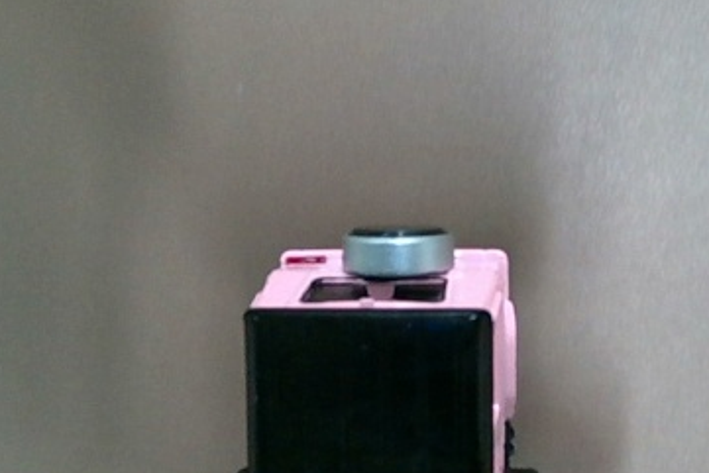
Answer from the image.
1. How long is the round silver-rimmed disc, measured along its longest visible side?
I make the round silver-rimmed disc about 2 centimeters.
